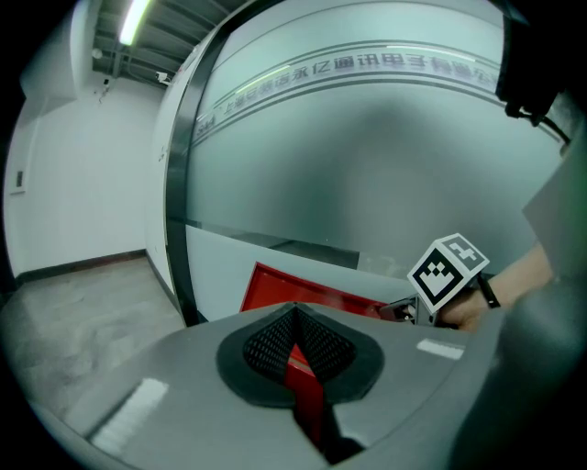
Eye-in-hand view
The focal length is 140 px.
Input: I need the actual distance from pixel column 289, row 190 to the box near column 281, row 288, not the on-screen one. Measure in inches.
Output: About 10.4 in.
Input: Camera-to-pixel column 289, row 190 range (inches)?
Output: About 13.6 in.
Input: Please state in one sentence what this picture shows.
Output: A wide-angle view shows a dark gripper over a grey surface with a red object, while a person's hand is beside a cube bearing black-and-white markers in front of a frosted glass partition.
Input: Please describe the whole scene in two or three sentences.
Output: The photo shows an indoor space with white walls, a grey floor and a large frosted glass partition bearing a band of Chinese characters. In the foreground, a dark gripper with textured fingers is above a grey surface, with a red panel-like object beyond it. On the right, a person's hand and forearm are visible near a cube with black-and-white markers.
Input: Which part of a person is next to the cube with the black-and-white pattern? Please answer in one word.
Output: Hand
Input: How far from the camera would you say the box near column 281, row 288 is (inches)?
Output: About 14.4 in.
